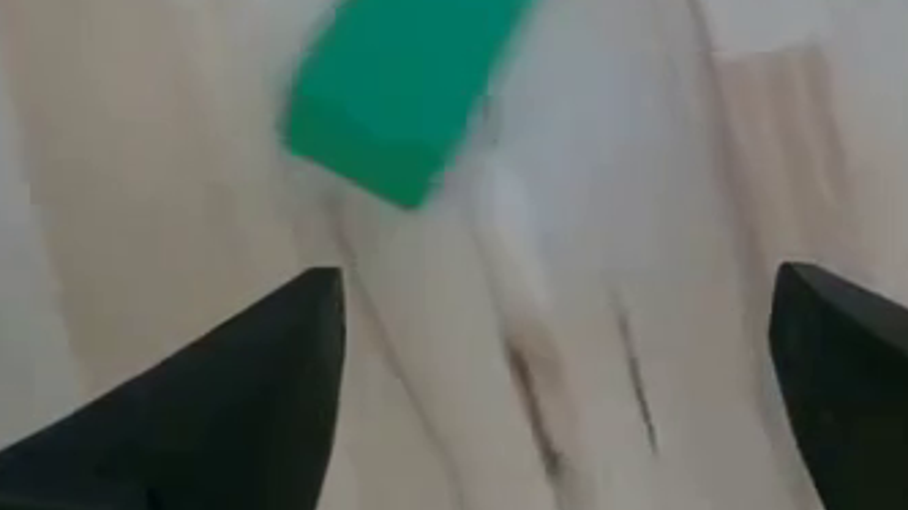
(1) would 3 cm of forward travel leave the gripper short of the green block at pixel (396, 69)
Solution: Yep.
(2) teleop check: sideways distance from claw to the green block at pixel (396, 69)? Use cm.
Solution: 2.4 cm left.
